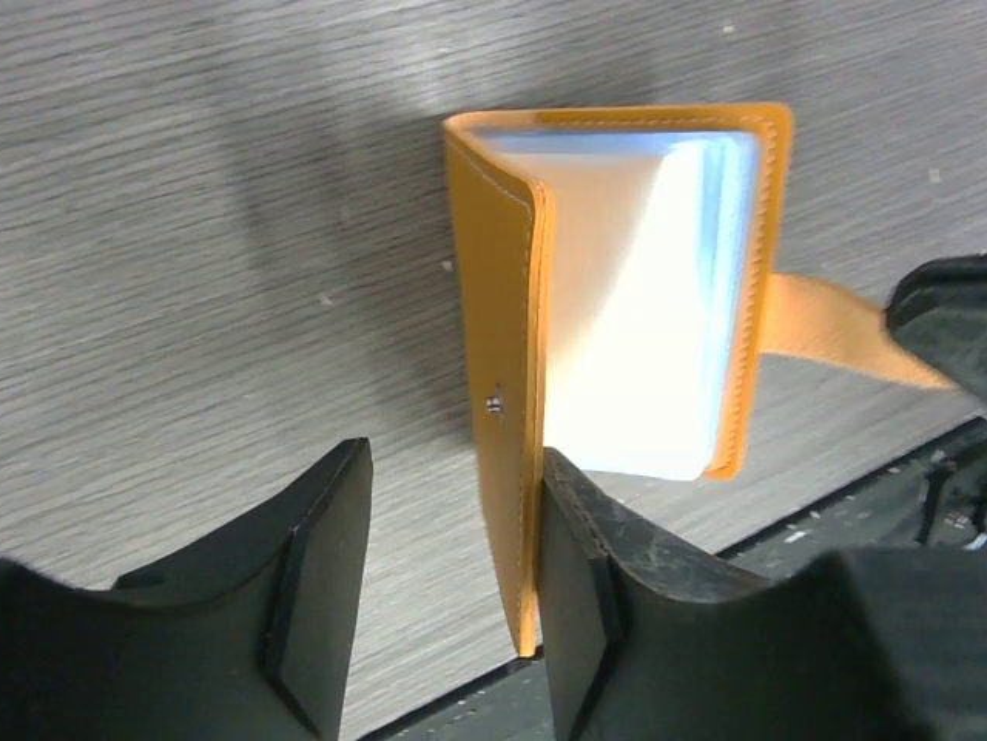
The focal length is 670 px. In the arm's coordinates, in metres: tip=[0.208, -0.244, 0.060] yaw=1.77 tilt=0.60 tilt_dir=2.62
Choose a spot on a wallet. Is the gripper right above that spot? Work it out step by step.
Wallet: at (628, 301)
Going straight down, the gripper lands at: (377, 372)
Offset right in the image ≈ 0.054 m
Offset up in the image ≈ 0.026 m
Image right, in the arm's axes = (cos(yaw), sin(yaw)) = (cos(1.77), sin(1.77)) = (-0.198, 0.980)
Image up, in the arm's axes = (-sin(yaw), cos(yaw)) = (-0.980, -0.198)
Move = offset right * image right + offset up * image up = 0.054 * (-0.198, 0.980) + 0.026 * (-0.980, -0.198) = (-0.036, 0.048) m
New position = tip + move = (0.208, -0.244) + (-0.036, 0.048) = (0.172, -0.196) m
Distance to move = sqrt((-0.036)^2 + 0.048^2) = 0.060 m
Lined up (within 0.02 m)? 0.060 >= 0.02, so no
